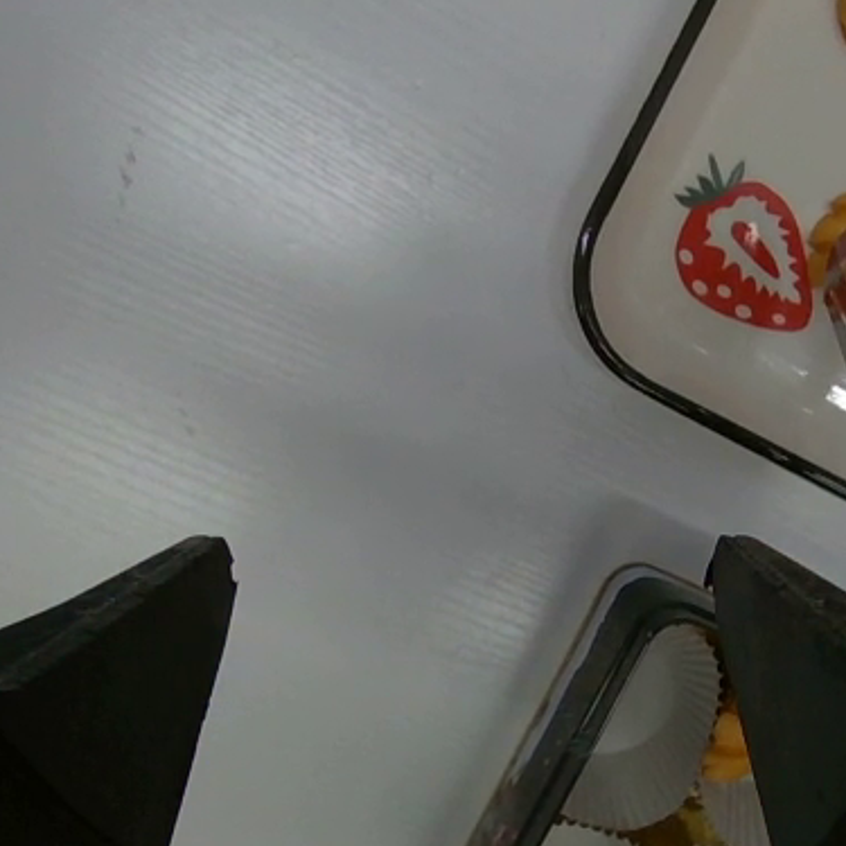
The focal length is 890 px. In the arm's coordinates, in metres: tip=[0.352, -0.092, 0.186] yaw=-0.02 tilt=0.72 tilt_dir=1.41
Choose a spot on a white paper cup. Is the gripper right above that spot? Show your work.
White paper cup: at (641, 772)
Spot straight below the gripper: (428, 417)
Error right in the image ≈ 0.079 m
Error up in the image ≈ -0.138 m
Image right, in the arm's axes = (cos(yaw), sin(yaw)) = (cos(-0.02), sin(-0.02)) = (1.000, -0.020)
Image up, in the arm's axes = (-sin(yaw), cos(yaw)) = (0.020, 1.000)
Move = error right · image right + error up · image up = 0.079 · (1.000, -0.020) + (-0.138) · (0.020, 1.000) = (0.076, -0.140) m
Target = tip + move = (0.352, -0.092) + (0.076, -0.140) = (0.428, -0.232) m
Distance to move = √(0.076² + (-0.140)²) = 0.159 m
Lined up (within 0.02 m)? 0.159 ≥ 0.02, so no
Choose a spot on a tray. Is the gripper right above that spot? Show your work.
Tray: at (761, 89)
Spot straight below the gripper: (428, 417)
Error right in the image ≈ 0.116 m
Error up in the image ≈ 0.112 m
Image right, in the arm's axes = (cos(yaw), sin(yaw)) = (cos(-0.02), sin(-0.02)) = (1.000, -0.020)
Image up, in the arm's axes = (-sin(yaw), cos(yaw)) = (0.020, 1.000)
Move = error right · image right + error up · image up = 0.116 · (1.000, -0.020) + 0.112 · (0.020, 1.000) = (0.118, 0.110) m
Target = tip + move = (0.352, -0.092) + (0.118, 0.110) = (0.470, 0.018) m
Distance to move = √(0.118² + 0.110²) = 0.161 m
Lined up (within 0.02 m)? 0.161 ≥ 0.02, so no
